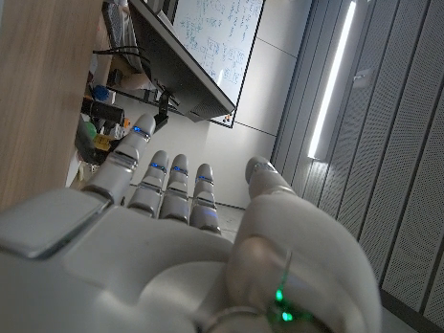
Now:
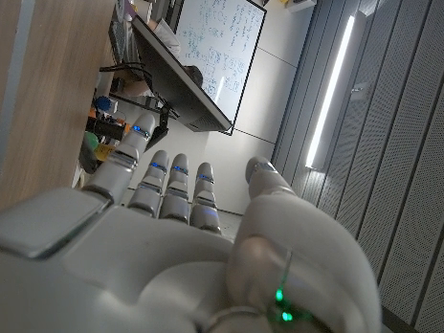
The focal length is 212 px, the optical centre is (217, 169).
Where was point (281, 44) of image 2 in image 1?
[281, 34]
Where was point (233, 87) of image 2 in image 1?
[233, 78]
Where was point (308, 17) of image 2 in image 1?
[308, 6]
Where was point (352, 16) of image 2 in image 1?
[353, 3]
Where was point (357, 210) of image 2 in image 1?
[362, 198]
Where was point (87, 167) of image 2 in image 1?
[85, 155]
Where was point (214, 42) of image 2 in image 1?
[213, 32]
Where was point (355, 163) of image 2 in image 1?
[359, 151]
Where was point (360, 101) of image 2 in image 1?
[362, 90]
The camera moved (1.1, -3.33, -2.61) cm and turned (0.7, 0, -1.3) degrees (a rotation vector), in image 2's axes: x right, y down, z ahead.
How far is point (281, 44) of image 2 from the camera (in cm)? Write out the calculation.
Same point in image 1: (281, 34)
Lens distortion: small, but non-square pixels can throw off triangulation
Depth by eye ≈ 231.9 cm
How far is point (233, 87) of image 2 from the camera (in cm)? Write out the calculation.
Same point in image 1: (233, 78)
Lens distortion: small, but non-square pixels can throw off triangulation
Depth by eye ≈ 207.8 cm
